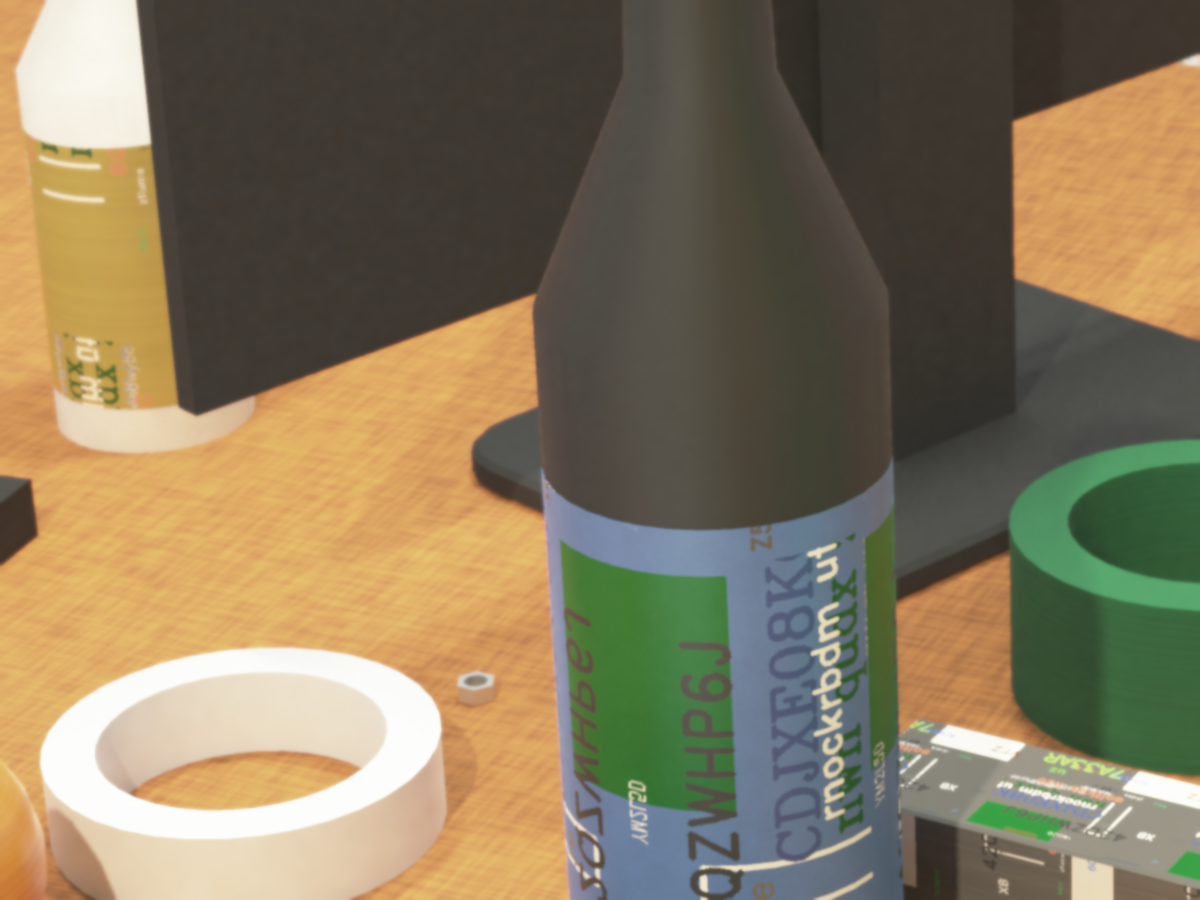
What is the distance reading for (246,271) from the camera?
102.8 cm

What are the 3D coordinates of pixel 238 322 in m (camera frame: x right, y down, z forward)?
(-0.095, -0.034, 1.031)

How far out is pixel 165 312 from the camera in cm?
122.1

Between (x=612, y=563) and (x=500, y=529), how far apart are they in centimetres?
35.1

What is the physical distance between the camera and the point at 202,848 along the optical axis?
961 mm

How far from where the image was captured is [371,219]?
3.448ft

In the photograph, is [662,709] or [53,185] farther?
[53,185]

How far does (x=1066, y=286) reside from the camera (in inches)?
52.23

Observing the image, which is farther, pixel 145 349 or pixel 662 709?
pixel 145 349

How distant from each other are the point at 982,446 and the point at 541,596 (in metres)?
0.15

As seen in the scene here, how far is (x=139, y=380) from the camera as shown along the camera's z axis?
1228 mm

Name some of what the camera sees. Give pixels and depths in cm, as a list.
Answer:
- nut (476, 688): 106.7 cm

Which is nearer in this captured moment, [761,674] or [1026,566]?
[761,674]

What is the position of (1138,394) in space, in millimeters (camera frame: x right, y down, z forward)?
(168, -17, 1215)

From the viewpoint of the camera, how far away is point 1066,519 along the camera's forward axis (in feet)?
3.43

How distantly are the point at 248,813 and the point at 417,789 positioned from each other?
0.147 ft

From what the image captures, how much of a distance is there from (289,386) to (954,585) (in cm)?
26.6

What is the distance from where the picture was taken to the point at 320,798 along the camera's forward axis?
976 millimetres
